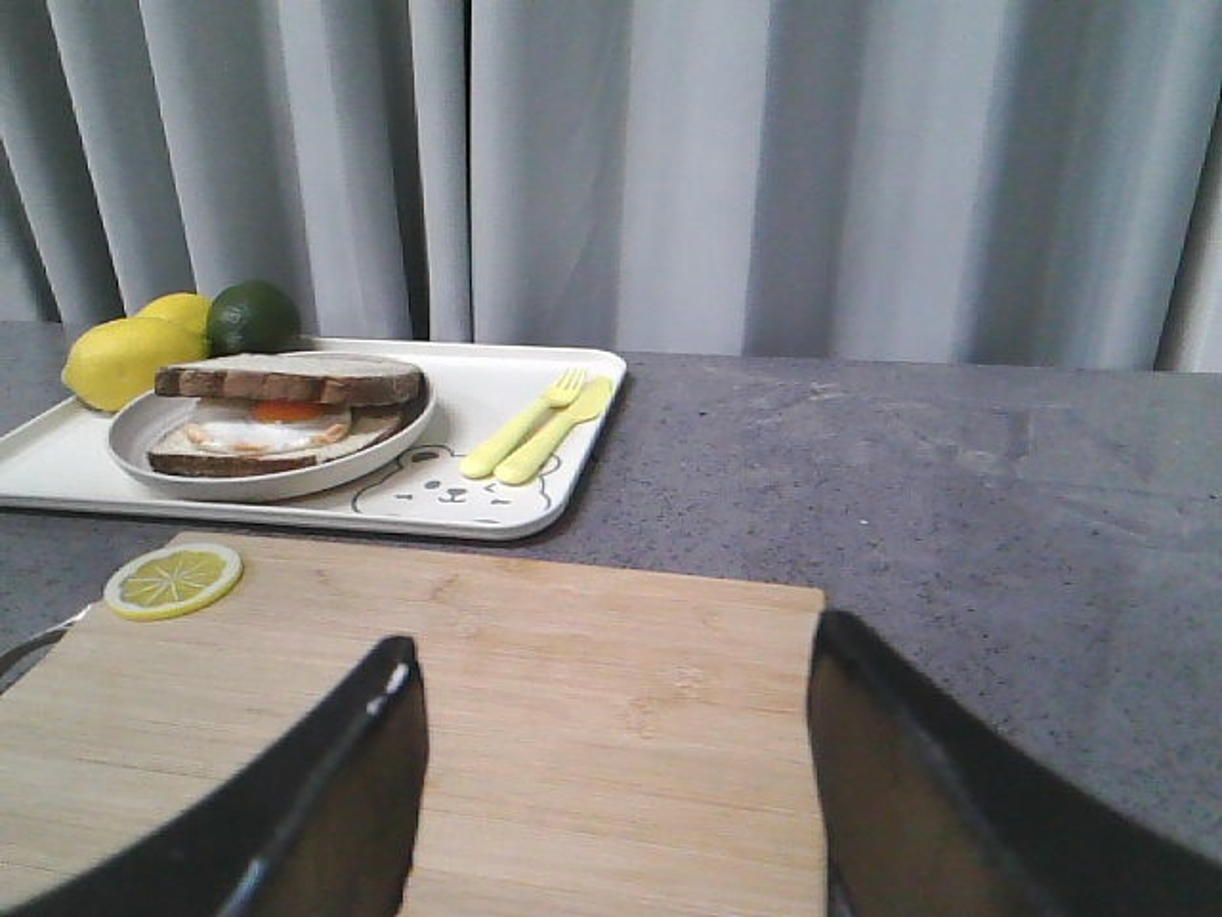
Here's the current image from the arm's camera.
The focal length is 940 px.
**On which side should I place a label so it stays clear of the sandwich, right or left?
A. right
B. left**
A

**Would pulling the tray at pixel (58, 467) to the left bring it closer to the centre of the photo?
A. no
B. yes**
A

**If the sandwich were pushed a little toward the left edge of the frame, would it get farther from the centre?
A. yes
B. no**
A

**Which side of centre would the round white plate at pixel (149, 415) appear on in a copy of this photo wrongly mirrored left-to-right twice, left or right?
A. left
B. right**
A

